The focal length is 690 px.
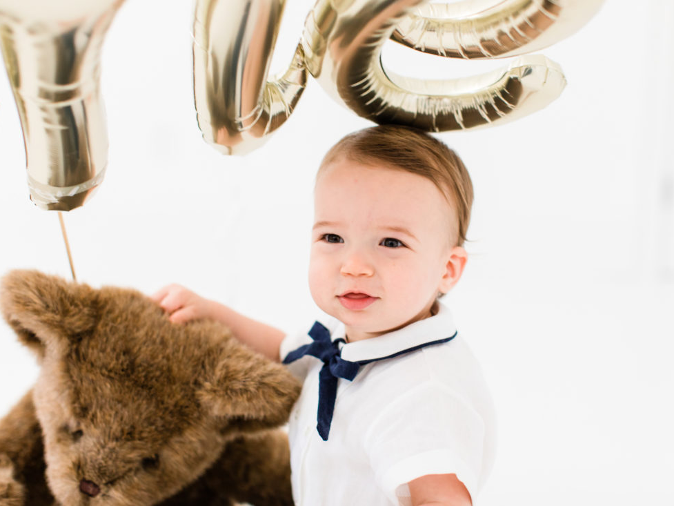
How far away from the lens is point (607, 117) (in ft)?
6.98

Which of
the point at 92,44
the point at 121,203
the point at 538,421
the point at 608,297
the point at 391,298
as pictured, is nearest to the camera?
the point at 92,44

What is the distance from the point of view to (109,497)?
701mm

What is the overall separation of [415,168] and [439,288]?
14 centimetres

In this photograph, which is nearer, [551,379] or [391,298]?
[391,298]

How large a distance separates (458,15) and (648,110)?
1817 mm

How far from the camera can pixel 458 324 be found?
165 cm

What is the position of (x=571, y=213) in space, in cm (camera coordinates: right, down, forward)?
(73, -12, 215)

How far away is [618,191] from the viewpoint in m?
2.18

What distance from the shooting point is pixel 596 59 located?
209cm

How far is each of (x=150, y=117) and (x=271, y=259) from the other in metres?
0.47

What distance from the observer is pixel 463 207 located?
768mm

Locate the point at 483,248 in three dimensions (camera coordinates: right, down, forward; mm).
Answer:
(407, -13, 1929)

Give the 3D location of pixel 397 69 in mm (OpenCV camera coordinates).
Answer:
(151, -463, 1746)

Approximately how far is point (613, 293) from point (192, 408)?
153 centimetres

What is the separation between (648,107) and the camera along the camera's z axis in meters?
2.15

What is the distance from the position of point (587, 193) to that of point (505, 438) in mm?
1178

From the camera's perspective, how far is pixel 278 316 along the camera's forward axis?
159 cm

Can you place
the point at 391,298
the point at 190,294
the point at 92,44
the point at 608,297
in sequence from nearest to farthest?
the point at 92,44 → the point at 391,298 → the point at 190,294 → the point at 608,297

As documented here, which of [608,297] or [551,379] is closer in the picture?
[551,379]

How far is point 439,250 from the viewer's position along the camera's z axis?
0.73 m

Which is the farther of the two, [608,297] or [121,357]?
[608,297]

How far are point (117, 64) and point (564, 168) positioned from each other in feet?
4.32
